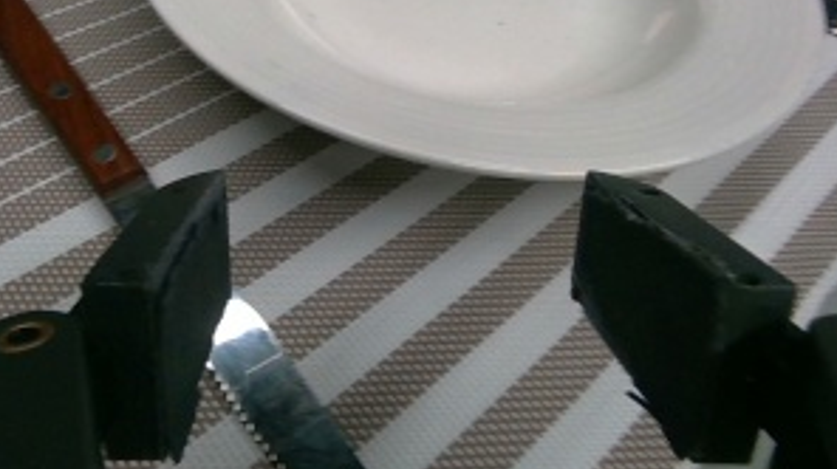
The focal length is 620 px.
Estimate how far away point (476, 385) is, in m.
0.136
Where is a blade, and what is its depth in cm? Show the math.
Pixel: (298, 422)
Endpoints: (260, 443), (317, 402)
Apparent span = √((317 − 260)² + (443 − 402)²) = 70 px
Physical span ≈ 1.4 cm
Distance from the camera = focal length × physical span ÷ apparent span = 620 × 1.4 ÷ 70 = 12.4 cm
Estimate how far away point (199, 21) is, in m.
0.153
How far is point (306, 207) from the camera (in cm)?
16.2
